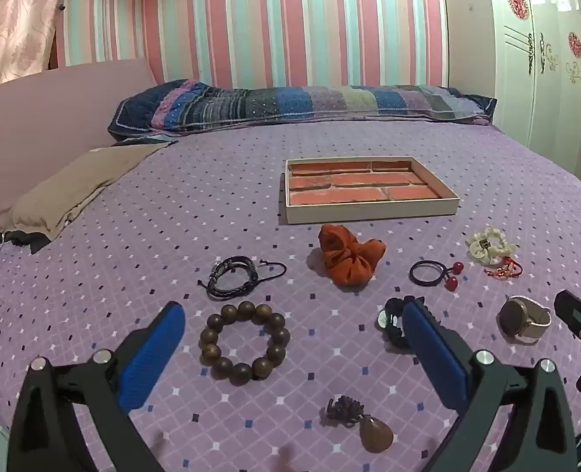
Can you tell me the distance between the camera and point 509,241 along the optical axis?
35.2 cm

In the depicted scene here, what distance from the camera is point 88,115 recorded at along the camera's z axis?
93.4 cm

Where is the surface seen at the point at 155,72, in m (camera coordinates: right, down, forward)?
(-1.033, -1.234, 1.538)

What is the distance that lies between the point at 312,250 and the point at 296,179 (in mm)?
270

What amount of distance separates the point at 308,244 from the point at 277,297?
0.114m

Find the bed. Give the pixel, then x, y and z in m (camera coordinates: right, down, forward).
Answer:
(161,221), at (-0.256, -0.026, 0.482)

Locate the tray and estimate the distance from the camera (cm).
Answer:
(370, 210), 43.6 cm

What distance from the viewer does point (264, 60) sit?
154.6 centimetres

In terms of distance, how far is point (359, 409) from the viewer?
190 mm

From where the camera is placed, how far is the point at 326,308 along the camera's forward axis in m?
0.295

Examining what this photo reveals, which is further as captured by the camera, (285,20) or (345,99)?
(285,20)

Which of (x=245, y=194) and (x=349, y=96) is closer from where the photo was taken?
(x=245, y=194)

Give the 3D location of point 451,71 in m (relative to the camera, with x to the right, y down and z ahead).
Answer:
(1.237, -1.237, 1.452)

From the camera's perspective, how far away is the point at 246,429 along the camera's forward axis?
0.189 m

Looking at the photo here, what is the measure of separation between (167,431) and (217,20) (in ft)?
6.879

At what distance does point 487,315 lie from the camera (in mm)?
247

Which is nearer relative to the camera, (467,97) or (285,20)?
(467,97)

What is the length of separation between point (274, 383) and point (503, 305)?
0.968ft

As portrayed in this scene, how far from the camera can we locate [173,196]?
22.79 inches
